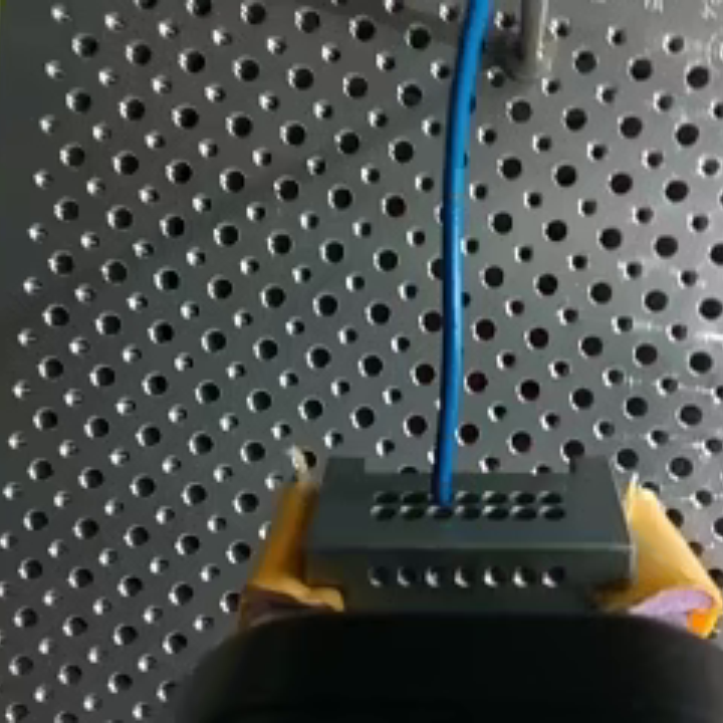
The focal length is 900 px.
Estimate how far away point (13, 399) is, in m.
0.348
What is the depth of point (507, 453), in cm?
34.1
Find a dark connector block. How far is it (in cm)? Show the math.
Position in the image: (516, 549)
Edge pixels: (308, 534), (628, 534)
Size in the image = 628 − 308 = 320 px
Physical size ≈ 3.9 cm
Distance from the camera = focal length × physical size / size in the image = 900 × 3.9 / 320 = 11.0 cm
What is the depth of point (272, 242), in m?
0.339
